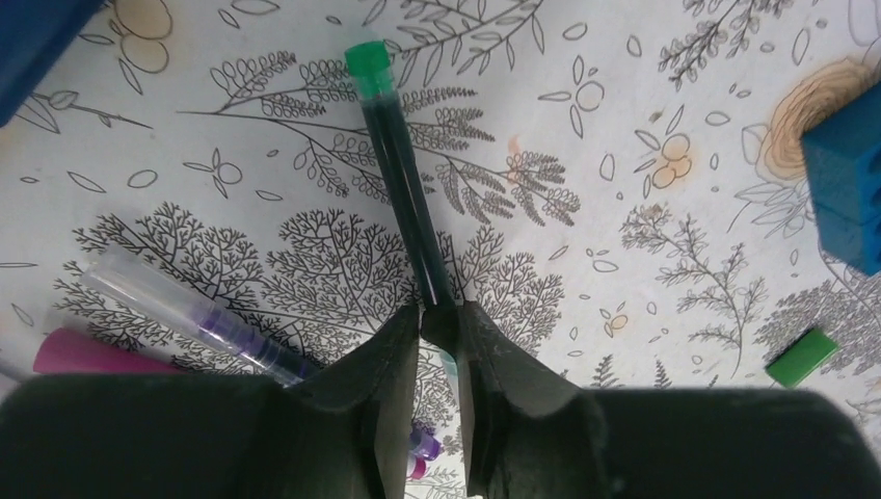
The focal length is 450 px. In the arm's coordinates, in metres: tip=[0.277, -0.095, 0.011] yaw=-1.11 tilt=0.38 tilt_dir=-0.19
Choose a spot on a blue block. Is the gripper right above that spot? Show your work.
Blue block: at (843, 142)
Where the gripper would land: (436, 310)
Offset right in the picture ≈ 0.126 m
Offset up in the picture ≈ 0.051 m
Picture right, in the arm's axes = (cos(yaw), sin(yaw)) = (cos(-1.11), sin(-1.11)) = (0.445, -0.896)
Picture up, in the arm's axes = (-sin(yaw), cos(yaw)) = (0.896, 0.445)
Move = offset right * picture right + offset up * picture up = 0.126 * (0.445, -0.896) + 0.051 * (0.896, 0.445) = (0.102, -0.090) m
New position = tip + move = (0.277, -0.095) + (0.102, -0.090) = (0.379, -0.185) m
Length of the move = sqrt(0.102^2 + (-0.090)^2) = 0.136 m
Lined up (within 0.02 m)? 0.136 >= 0.02, so no
